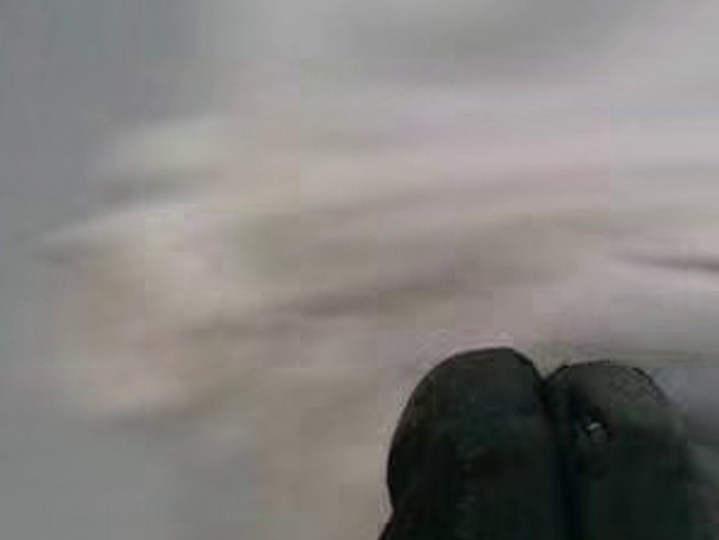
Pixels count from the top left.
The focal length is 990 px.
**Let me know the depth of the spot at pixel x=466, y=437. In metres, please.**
0.074 m

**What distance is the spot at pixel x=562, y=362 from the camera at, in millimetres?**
102 mm

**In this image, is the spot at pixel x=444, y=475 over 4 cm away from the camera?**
yes

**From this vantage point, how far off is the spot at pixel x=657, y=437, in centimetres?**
7.3 cm

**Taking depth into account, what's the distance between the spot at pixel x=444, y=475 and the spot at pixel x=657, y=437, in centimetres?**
1.7 cm

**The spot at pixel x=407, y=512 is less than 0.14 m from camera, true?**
yes

